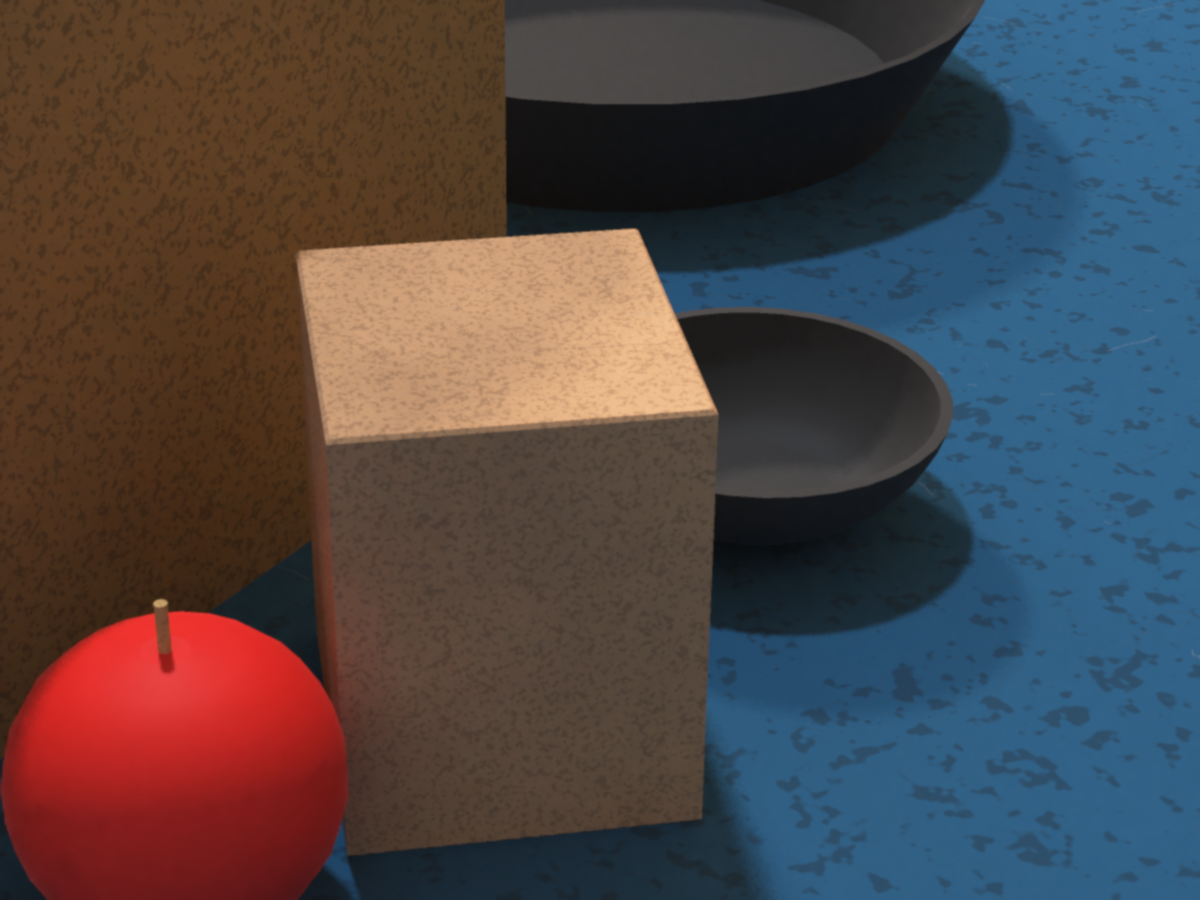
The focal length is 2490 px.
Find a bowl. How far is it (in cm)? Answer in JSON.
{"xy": [811, 420], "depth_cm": 62.9}
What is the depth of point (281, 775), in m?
0.443
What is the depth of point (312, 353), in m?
0.472
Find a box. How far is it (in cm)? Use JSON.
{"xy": [508, 536], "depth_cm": 45.9}
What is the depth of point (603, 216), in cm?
74.8
